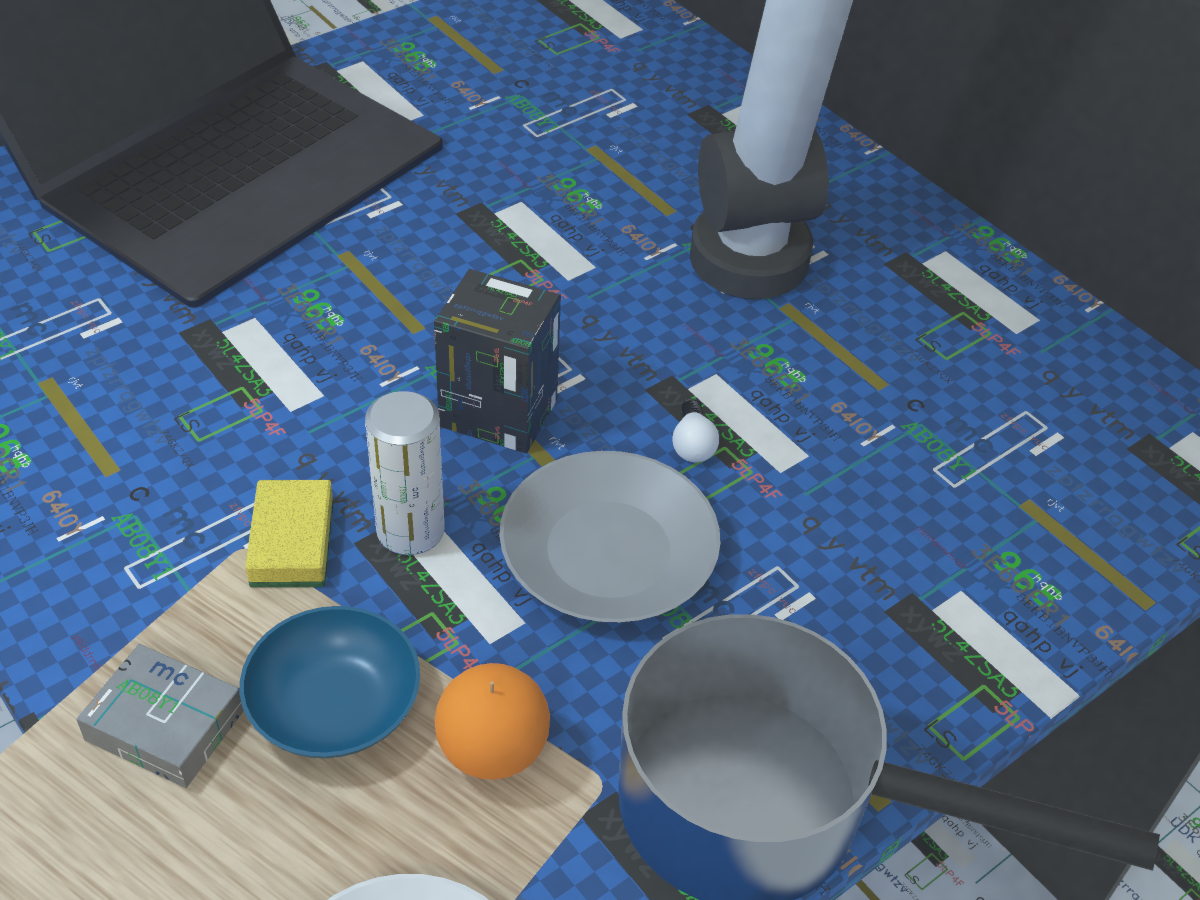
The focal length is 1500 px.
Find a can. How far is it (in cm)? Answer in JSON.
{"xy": [406, 471], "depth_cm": 108.6}
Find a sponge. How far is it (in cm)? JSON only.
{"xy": [290, 534], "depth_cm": 113.7}
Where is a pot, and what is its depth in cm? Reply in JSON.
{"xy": [786, 766], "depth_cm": 104.6}
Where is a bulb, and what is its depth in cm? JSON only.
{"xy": [695, 434], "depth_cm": 121.4}
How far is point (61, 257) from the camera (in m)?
1.38
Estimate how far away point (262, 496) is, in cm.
116.1
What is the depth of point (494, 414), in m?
1.22
